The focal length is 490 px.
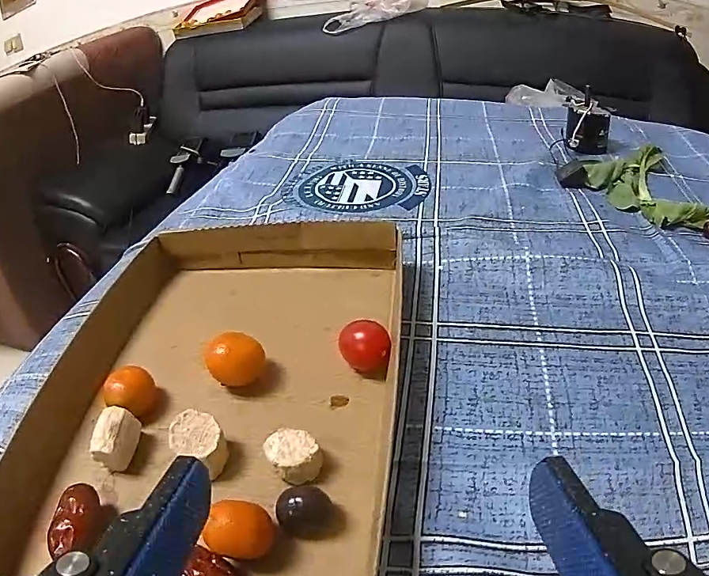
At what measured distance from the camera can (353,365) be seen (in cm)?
28.4

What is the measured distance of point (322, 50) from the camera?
1.367 meters

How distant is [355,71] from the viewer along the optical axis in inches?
53.95

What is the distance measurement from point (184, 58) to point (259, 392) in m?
1.618

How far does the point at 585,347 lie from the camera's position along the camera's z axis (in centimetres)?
29.1

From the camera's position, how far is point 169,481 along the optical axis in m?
0.104

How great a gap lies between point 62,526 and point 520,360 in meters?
0.275

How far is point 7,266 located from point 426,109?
1346mm

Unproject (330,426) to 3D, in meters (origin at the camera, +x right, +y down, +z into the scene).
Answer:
(-0.013, 0.075, 0.258)

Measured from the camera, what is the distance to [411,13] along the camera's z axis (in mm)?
1322

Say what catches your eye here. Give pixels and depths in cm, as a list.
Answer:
- tomato (365, 344): 27.8 cm
- dark plum (305, 507): 20.0 cm
- cardboard tray (287, 237): 37.5 cm

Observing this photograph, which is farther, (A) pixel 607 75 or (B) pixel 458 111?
(A) pixel 607 75

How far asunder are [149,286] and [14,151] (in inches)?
49.96

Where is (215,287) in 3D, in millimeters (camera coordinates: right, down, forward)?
(-110, -1, 376)

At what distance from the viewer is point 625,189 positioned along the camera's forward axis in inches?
17.70

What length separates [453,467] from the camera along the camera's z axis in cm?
23.2

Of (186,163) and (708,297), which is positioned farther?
(186,163)

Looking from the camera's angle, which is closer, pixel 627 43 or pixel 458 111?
pixel 458 111
